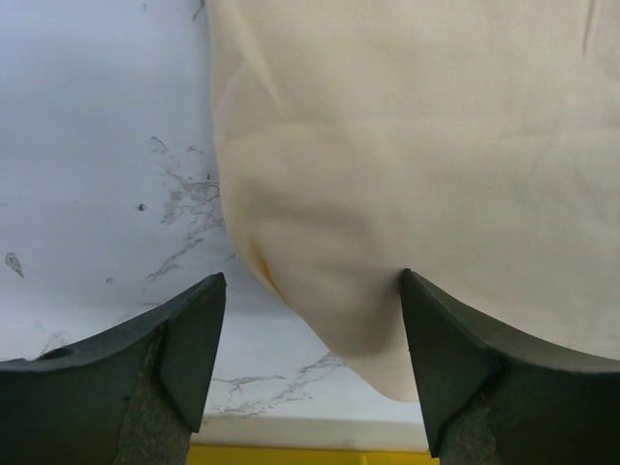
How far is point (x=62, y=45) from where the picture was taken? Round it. It's 12cm away.
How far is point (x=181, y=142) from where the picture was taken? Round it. It's 13cm away.
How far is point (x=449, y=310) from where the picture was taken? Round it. It's 10cm away.
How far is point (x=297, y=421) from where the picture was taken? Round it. It's 20cm away.
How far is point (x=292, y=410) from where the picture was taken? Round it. It's 20cm away.
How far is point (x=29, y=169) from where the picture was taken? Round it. It's 13cm away.
